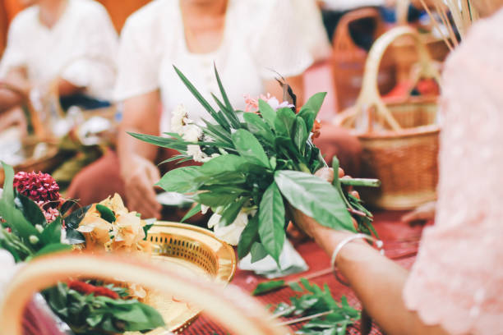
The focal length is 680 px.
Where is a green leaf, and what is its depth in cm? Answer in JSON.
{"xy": [315, 199], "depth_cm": 89.0}
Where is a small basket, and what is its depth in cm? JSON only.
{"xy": [397, 133], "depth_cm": 160.7}
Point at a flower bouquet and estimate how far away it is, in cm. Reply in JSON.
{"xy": [256, 171], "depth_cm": 92.8}
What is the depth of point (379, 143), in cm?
162.7
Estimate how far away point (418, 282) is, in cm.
82.8
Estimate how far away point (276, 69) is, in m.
1.544
